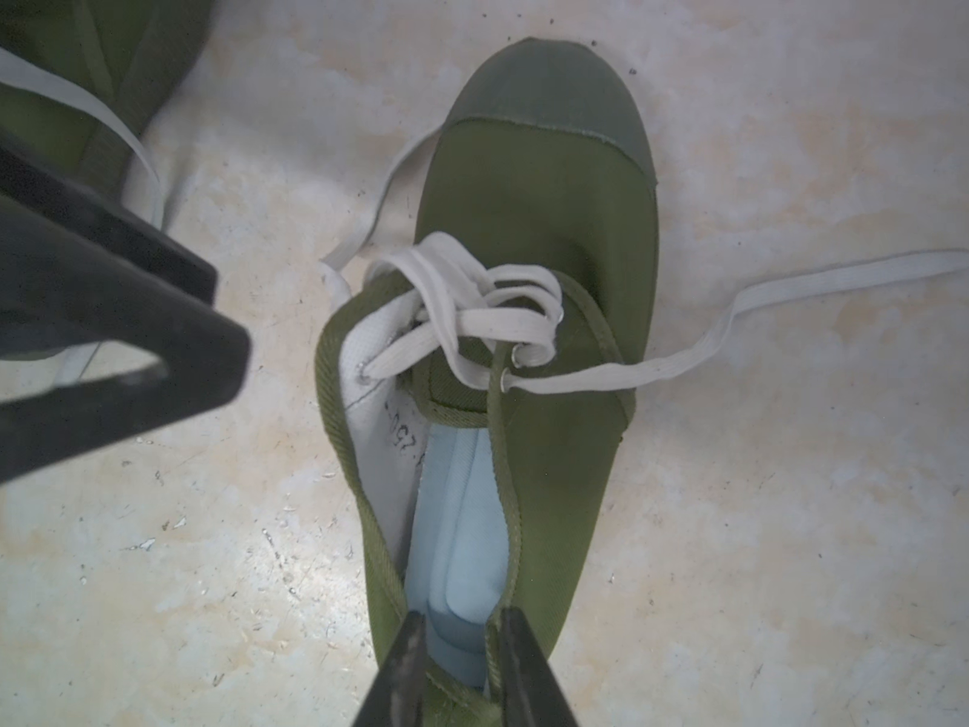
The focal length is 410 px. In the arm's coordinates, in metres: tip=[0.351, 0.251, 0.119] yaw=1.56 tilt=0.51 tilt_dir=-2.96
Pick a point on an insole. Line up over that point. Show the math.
Insole: at (457, 556)
Where the gripper would land: (484, 530)
Offset right in the image ≈ -0.011 m
Offset up in the image ≈ -0.009 m
Image right, in the arm's axes = (cos(yaw), sin(yaw)) = (cos(1.56), sin(1.56)) = (0.011, 1.000)
Image up, in the arm's axes = (-sin(yaw), cos(yaw)) = (-1.000, 0.011)
Move = offset right × image right + offset up × image up = -0.011 × (0.011, 1.000) + (-0.009) × (-1.000, 0.011) = (0.009, -0.011) m
Target = tip + move = (0.351, 0.251) + (0.009, -0.011) = (0.360, 0.240) m
Length of the move = √(0.009² + (-0.011)²) = 0.014 m
Lined up already (within 0.02 m)? 0.014 < 0.02, so yes
